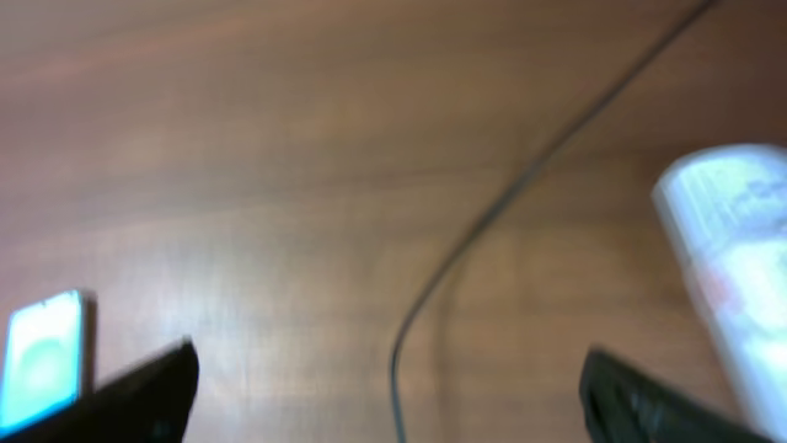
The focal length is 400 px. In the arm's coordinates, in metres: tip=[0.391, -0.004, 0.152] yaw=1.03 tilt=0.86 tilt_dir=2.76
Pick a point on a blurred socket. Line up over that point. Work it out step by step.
Blurred socket: at (726, 257)
Where the gripper would land: (439, 384)
Error right in the picture ≈ 0.143 m
Error up in the picture ≈ 0.055 m
Picture right, in the arm's axes = (cos(yaw), sin(yaw)) = (cos(1.03), sin(1.03)) = (0.515, 0.857)
Picture up, in the arm's axes = (-sin(yaw), cos(yaw)) = (-0.857, 0.515)
Move = error right × picture right + error up × picture up = 0.143 × (0.515, 0.857) + 0.055 × (-0.857, 0.515) = (0.027, 0.151) m
New position = tip + move = (0.391, -0.004) + (0.027, 0.151) = (0.418, 0.147) m
Length of the move = √(0.027² + 0.151²) = 0.153 m
Lined up to begin with (within 0.02 m)? 0.153 ≥ 0.02, so no
